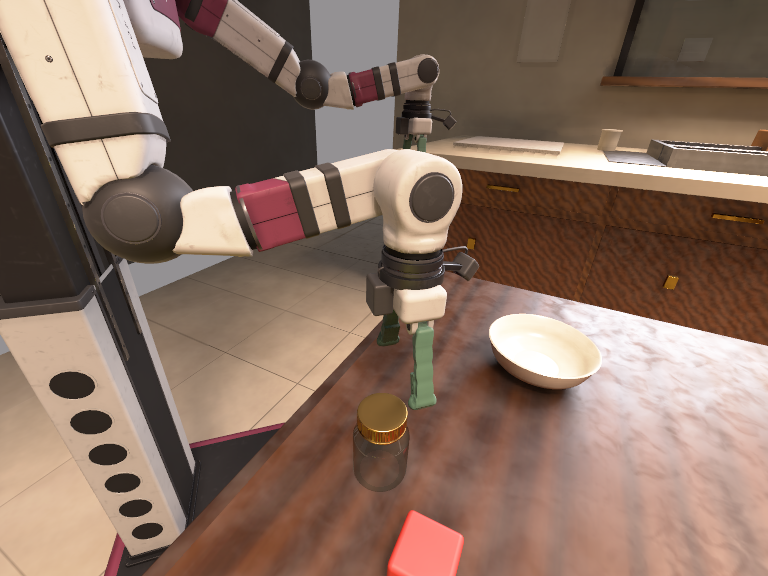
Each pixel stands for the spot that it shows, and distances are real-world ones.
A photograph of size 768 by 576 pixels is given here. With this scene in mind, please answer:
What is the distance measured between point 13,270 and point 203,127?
2886mm

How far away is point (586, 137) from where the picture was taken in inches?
108.38

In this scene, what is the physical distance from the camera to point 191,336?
183.7 centimetres

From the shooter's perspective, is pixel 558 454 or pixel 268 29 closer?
pixel 558 454

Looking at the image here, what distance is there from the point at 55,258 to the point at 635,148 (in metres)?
3.14

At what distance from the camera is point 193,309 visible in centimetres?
206.8

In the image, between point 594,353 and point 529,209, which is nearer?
point 594,353

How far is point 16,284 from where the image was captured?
1.498 ft

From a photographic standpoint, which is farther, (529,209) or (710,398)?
(529,209)

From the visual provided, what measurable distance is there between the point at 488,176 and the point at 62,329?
1.74 m

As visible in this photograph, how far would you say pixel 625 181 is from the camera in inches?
58.04

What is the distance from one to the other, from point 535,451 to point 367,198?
35.6 centimetres

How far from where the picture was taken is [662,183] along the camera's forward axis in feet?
4.67

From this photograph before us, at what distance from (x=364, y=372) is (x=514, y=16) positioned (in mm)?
3222

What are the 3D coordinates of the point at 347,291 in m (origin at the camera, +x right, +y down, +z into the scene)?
(-0.246, 0.024, 2.335)

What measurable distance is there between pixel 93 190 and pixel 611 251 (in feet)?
6.32

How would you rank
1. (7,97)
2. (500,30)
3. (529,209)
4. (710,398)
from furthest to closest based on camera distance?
1. (500,30)
2. (529,209)
3. (710,398)
4. (7,97)

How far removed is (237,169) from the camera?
3227mm

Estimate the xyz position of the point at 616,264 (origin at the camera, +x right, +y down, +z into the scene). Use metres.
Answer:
(1.128, -0.114, 1.682)

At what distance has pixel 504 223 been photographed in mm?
1839

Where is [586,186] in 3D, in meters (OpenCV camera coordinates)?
(0.938, -0.470, 1.606)

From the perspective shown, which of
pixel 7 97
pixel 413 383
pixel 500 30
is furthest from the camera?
pixel 500 30

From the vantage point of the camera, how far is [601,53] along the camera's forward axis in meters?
2.51
